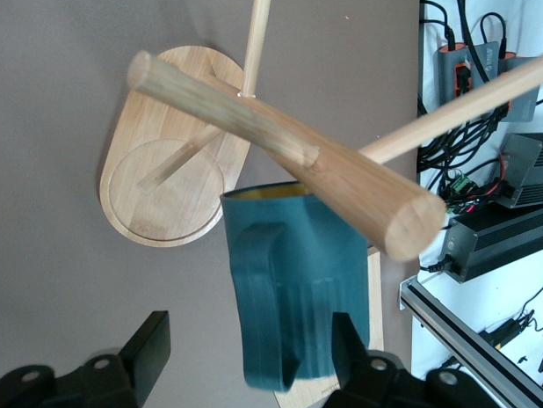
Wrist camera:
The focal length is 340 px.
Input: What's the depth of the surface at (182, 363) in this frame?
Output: Close to 50.1 cm.
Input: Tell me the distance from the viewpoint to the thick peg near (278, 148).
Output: About 12.2 cm.
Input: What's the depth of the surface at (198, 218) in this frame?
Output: Estimated at 39.3 cm.
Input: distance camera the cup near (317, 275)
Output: Approximately 16.1 cm.
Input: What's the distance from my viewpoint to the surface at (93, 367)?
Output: 10.7 cm or so.
